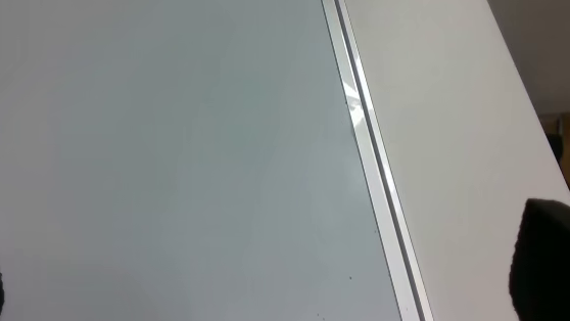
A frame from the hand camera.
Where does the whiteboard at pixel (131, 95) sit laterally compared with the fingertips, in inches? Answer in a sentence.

The TCP must translate sideways to align with the whiteboard at pixel (131, 95), by 2.9 inches to the left.

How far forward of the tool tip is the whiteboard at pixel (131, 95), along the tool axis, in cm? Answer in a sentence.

The whiteboard at pixel (131, 95) lies ahead of the gripper tips, along the gripper axis, by 31.5 centimeters.

